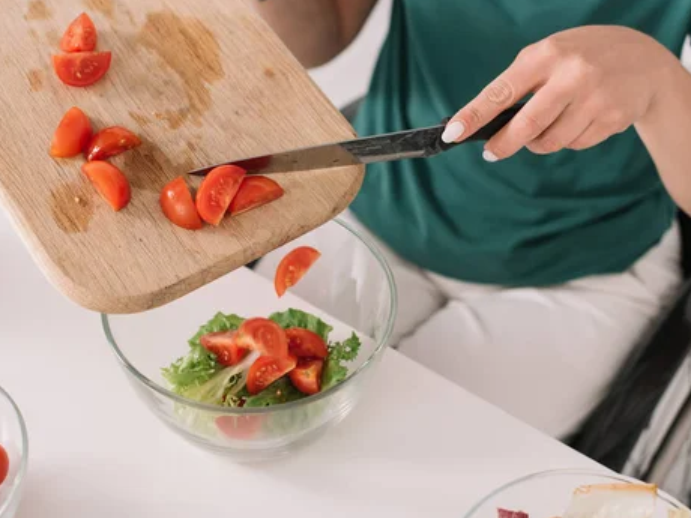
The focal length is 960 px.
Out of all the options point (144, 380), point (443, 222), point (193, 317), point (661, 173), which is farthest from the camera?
point (443, 222)

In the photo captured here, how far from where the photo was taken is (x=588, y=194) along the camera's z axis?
4.67ft

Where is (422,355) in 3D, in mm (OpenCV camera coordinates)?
(108, 134, 1330)

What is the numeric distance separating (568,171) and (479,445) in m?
0.57

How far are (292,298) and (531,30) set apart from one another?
54 centimetres

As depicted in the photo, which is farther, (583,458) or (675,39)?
(675,39)

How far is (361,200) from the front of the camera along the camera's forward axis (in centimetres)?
152

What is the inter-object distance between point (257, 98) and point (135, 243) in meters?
0.23

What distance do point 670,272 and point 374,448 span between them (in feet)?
2.32

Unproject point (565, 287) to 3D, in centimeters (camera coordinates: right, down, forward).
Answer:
(33, 4, 144)

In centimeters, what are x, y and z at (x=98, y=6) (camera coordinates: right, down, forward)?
(-28, -29, 110)

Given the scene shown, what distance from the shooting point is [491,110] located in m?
0.90

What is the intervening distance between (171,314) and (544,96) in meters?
0.45

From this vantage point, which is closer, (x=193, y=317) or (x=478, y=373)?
(x=193, y=317)

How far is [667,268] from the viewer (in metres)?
1.46

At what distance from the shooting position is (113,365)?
1000 millimetres

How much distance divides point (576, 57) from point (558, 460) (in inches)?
15.6

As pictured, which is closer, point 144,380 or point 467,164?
point 144,380

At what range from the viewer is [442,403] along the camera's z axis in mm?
989

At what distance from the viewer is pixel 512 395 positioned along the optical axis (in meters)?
1.30

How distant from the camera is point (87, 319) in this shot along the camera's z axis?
104 centimetres

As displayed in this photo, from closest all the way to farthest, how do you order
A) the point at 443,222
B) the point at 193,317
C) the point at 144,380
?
the point at 144,380
the point at 193,317
the point at 443,222

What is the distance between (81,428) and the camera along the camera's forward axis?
95 centimetres
